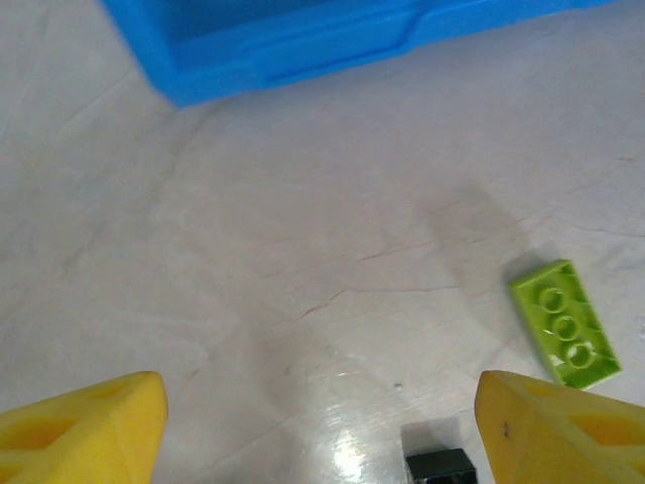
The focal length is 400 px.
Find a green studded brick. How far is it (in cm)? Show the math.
Pixel: (564, 325)
Endpoints: (537, 270), (591, 385)
Apparent size = sqrt((591 - 537)**2 + (385 - 270)**2) = 127 px
True size ~ 6.6 cm
Distance = focal length * true size / apparent size = 400 * 6.6 / 127 = 20.8 cm
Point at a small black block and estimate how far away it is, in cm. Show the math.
Pixel: (440, 467)
Endpoints: (408, 465), (474, 465)
Apparent size = 474 - 408 = 66 px
True size ~ 3.2 cm
Distance = focal length * true size / apparent size = 400 * 3.2 / 66 = 19.4 cm
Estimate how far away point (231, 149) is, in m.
0.210
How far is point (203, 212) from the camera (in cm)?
21.1
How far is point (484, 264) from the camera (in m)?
0.212
